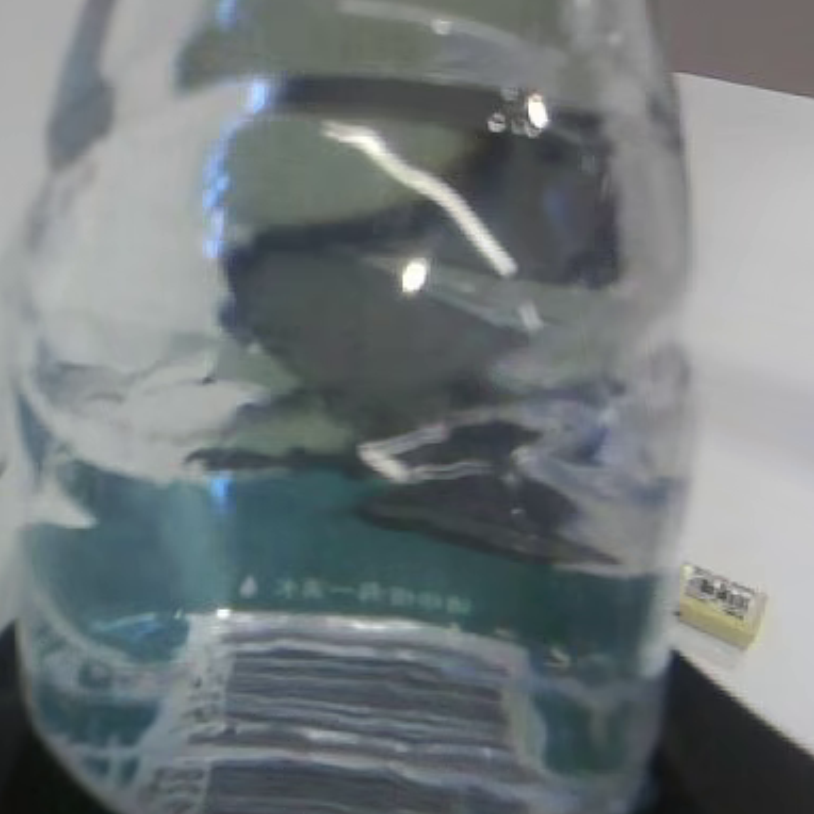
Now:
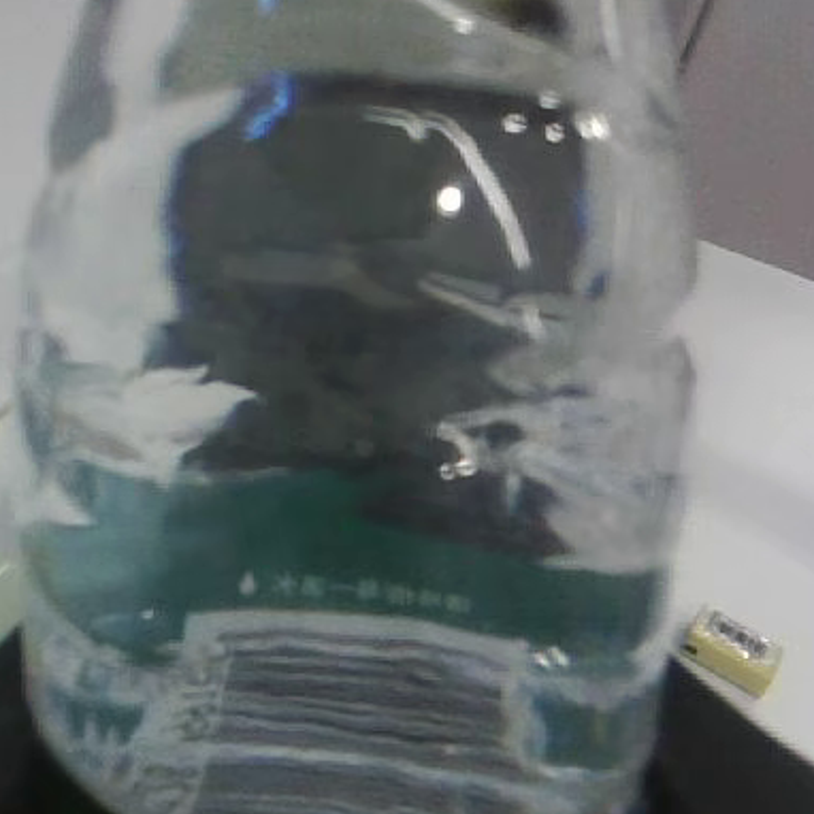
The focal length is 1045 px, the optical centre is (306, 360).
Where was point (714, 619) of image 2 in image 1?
[696, 577]
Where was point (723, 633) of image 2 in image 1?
[706, 593]
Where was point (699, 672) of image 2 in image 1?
[686, 632]
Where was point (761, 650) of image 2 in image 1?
[744, 605]
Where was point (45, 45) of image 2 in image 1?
out of view
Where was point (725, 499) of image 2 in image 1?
[713, 416]
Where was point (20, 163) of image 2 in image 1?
out of view
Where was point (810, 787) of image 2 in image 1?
on the gripper
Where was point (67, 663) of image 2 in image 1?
on the gripper
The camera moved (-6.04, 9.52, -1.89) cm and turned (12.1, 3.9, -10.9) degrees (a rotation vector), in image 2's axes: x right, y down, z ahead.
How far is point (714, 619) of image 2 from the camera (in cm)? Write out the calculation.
In image 1: (696, 577)
Lens distortion: small
With the camera's turn undone = (696, 577) rotated by (-12.1, -3.9, 10.9) degrees = (572, 882)
Disparity in y = 882 - 619 = 263 px
Pixels from centre = 882 - 360 = 522 px
Depth = (focal length * move down - pixels from centre * move ahead) / disparity = (1045 * 9.52 - 522 * (-1.89)) / 263 = (9948.4 - (-986.58)) / 263 = 10934.98 / 263 = 41.6 cm
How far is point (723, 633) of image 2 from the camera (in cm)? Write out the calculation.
In image 1: (706, 593)
Lens distortion: small
With the camera's turn undone = (706, 593) rotated by (-12.1, -3.9, 10.9) degrees = (580, 902)
Disparity in y = 902 - 633 = 269 px
Pixels from centre = 902 - 360 = 542 px
Depth = (focal length * move down - pixels from centre * move ahead) / disparity = (1045 * 9.52 - 542 * (-1.89)) / 269 = (9948.4 - (-1024.38)) / 269 = 10972.78 / 269 = 40.8 cm
